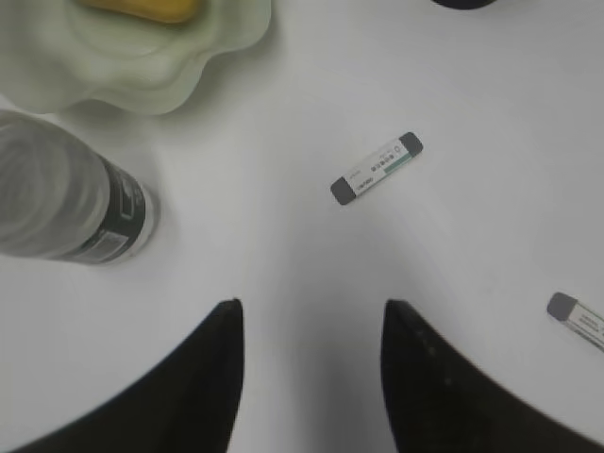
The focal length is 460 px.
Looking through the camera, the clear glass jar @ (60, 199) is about 19.1 cm away.
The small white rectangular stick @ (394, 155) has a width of 1.7 cm.
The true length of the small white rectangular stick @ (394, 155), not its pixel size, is 6.5 cm.
